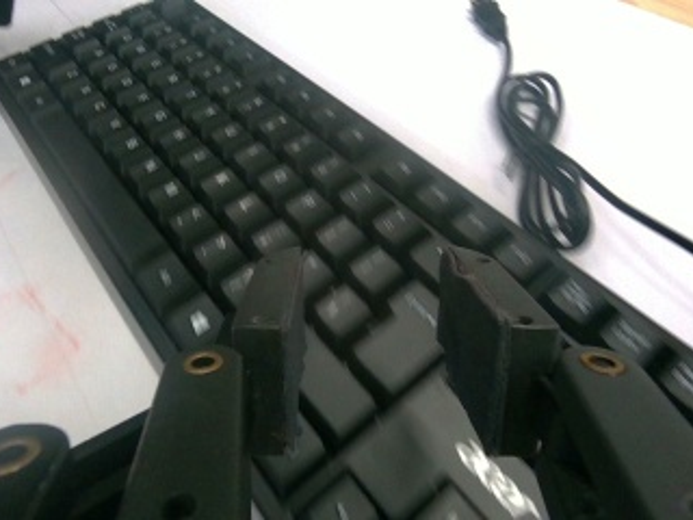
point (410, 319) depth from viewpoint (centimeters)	15
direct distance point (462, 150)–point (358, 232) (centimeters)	9
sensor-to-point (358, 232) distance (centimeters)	17
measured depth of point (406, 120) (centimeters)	25
